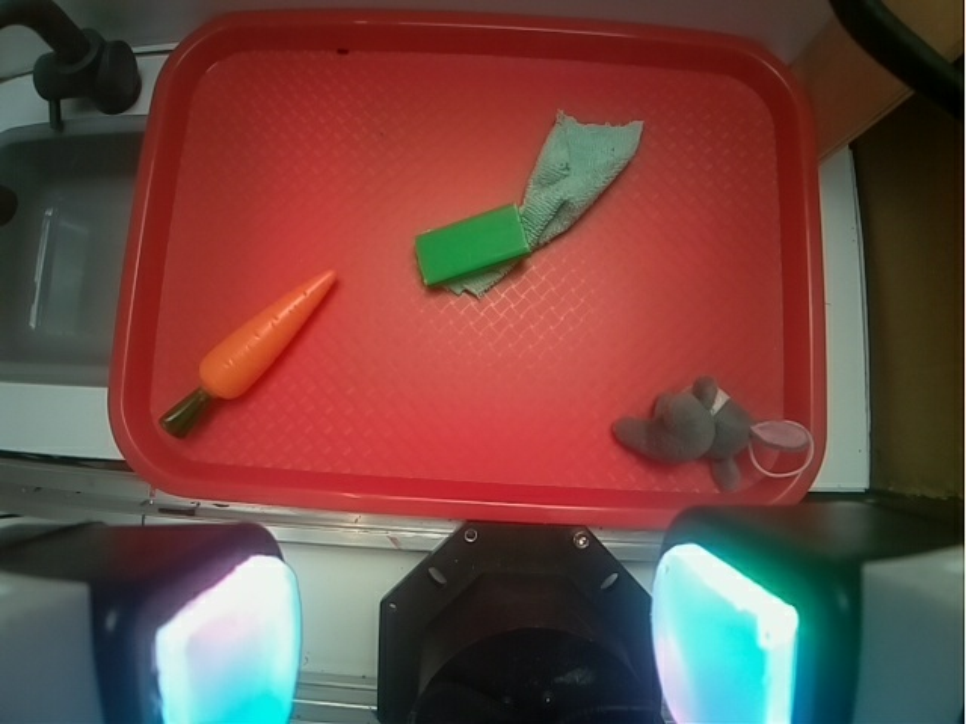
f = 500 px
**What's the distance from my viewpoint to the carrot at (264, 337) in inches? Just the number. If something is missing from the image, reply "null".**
11.2

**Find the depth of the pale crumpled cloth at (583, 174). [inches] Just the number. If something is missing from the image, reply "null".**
11.7

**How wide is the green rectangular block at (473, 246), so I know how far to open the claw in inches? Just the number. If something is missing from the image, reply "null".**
1.3

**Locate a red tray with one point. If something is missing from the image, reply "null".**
(376, 432)

